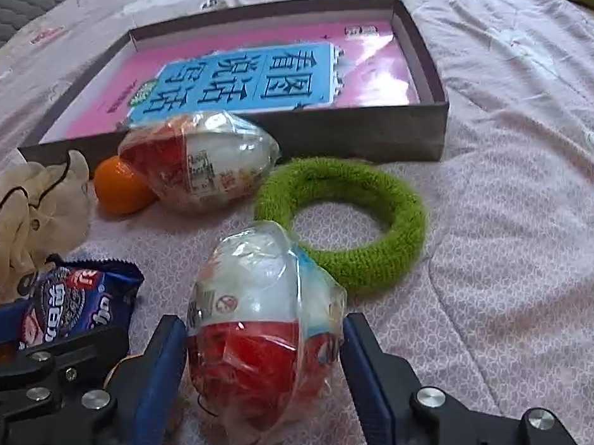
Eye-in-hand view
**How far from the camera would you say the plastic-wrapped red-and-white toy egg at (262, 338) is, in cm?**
It's about 9.9 cm away.

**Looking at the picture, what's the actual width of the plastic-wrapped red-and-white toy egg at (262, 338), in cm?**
5.3 cm, roughly.

